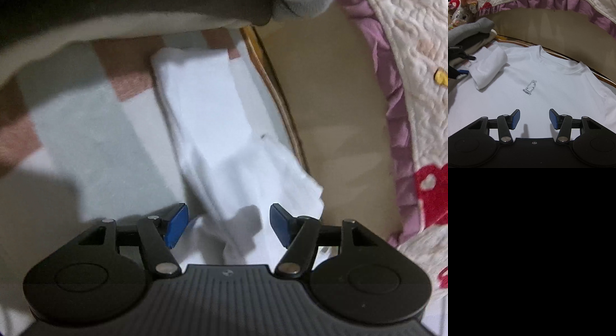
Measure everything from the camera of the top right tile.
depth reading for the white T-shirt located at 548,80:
0.280 m
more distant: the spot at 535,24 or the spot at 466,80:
the spot at 535,24
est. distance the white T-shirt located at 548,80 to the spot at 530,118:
0.126 m
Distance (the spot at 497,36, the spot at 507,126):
0.613 m
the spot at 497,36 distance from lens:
0.537 m
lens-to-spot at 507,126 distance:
0.073 m
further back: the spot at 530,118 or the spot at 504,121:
the spot at 530,118
